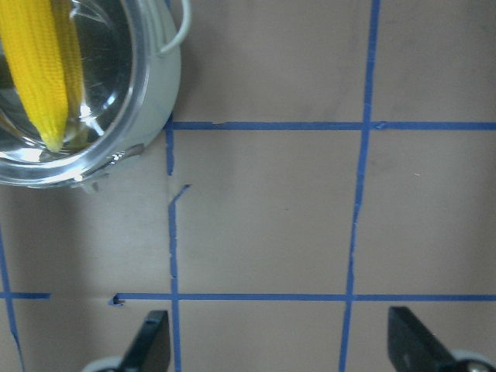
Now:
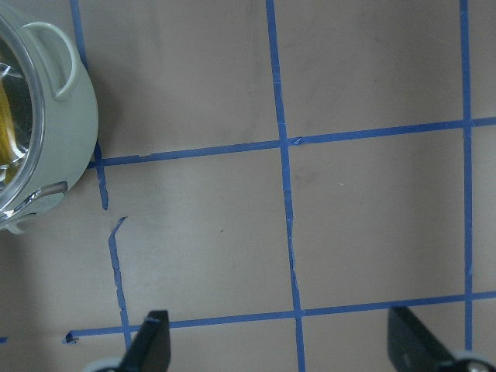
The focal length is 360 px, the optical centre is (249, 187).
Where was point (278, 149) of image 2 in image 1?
[359, 131]
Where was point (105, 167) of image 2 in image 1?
[175, 131]
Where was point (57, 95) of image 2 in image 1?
[161, 51]
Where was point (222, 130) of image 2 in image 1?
[304, 105]
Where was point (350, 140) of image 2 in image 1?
[435, 131]
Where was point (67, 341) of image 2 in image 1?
[114, 303]
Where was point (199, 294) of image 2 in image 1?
[254, 269]
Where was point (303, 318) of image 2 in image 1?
[353, 302]
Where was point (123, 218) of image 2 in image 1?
[187, 185]
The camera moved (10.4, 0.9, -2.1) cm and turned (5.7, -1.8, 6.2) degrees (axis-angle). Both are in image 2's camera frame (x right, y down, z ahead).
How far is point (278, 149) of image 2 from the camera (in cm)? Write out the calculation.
Same point in image 1: (359, 131)
Lens distortion: small
Corrected for the turn = (359, 131) rotated by (-5.7, 1.8, -6.2) degrees = (365, 155)
Disparity in x = 365 - 278 = 87 px
Pixels from centre = 365 - 249 = 116 px
Depth = (focal length * move right - pixels from centre * move ahead) / disparity = (360 * 10.4 - 116 * (-2.1)) / 87 = (3744 - (-243.6)) / 87 = 3987.6 / 87 = 45.8 cm
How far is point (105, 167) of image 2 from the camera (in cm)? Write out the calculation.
Same point in image 1: (175, 131)
Lens distortion: small
Corrected for the turn = (175, 131) rotated by (-5.7, 1.8, -6.2) degrees = (184, 175)
Disparity in x = 184 - 105 = 79 px
Pixels from centre = 184 - 249 = -65 px
Depth = (focal length * move right - pixels from centre * move ahead) / disparity = (360 * 10.4 - (-65) * (-2.1)) / 79 = (3744 - 136.5) / 79 = 3607.5 / 79 = 45.7 cm
